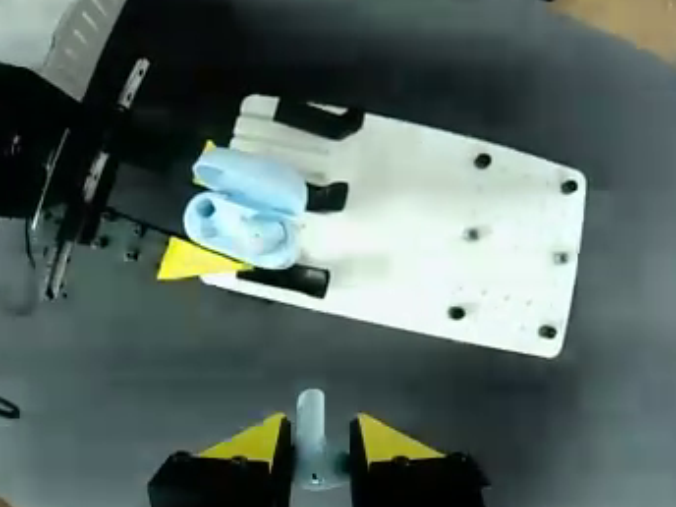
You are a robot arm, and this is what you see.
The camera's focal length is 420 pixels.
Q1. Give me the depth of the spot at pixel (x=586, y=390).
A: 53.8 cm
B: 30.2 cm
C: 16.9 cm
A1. B

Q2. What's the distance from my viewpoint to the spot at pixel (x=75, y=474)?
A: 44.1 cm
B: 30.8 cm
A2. B

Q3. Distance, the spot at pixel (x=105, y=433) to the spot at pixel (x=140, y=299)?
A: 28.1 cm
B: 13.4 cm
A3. B

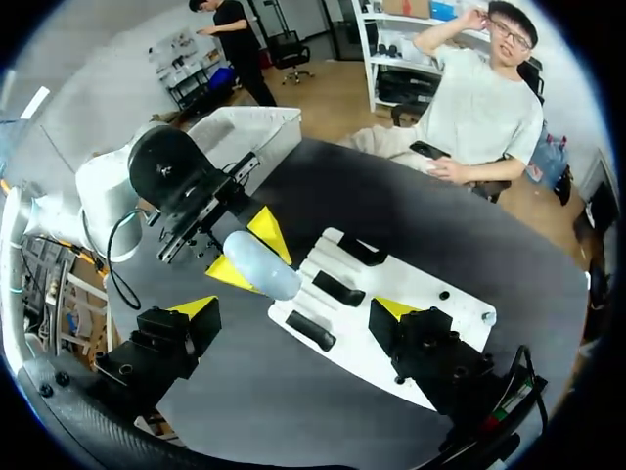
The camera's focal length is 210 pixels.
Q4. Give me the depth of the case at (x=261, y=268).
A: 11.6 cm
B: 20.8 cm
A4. A

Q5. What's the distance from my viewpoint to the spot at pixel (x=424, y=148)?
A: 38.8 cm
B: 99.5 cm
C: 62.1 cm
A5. C

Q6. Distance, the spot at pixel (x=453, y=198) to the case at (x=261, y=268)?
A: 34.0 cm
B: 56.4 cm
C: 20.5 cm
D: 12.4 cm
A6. A

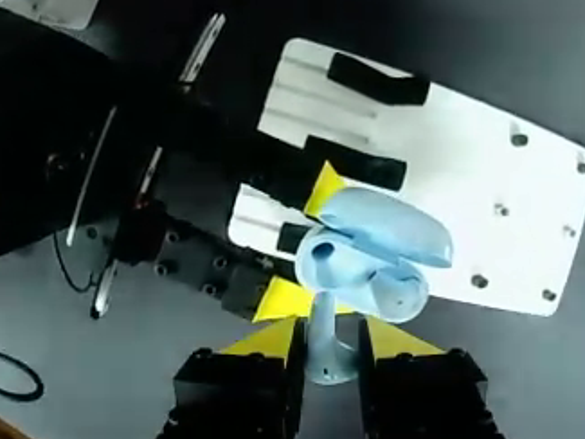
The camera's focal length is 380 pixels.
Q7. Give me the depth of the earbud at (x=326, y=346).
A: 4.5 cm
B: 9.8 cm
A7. B

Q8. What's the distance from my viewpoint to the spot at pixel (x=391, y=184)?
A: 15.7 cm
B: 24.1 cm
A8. B

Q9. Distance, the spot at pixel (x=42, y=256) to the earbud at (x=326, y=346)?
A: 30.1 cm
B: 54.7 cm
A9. A

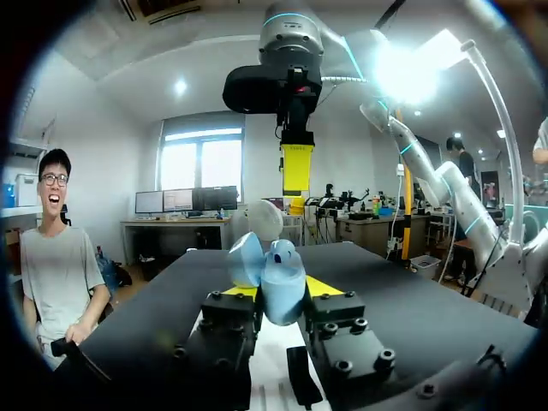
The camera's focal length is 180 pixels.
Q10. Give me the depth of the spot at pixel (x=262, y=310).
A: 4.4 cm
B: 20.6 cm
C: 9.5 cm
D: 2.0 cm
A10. C

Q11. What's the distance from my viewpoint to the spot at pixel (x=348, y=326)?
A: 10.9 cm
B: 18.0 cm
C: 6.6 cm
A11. C

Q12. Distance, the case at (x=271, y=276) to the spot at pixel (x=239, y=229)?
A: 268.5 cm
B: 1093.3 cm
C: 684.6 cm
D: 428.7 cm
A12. A

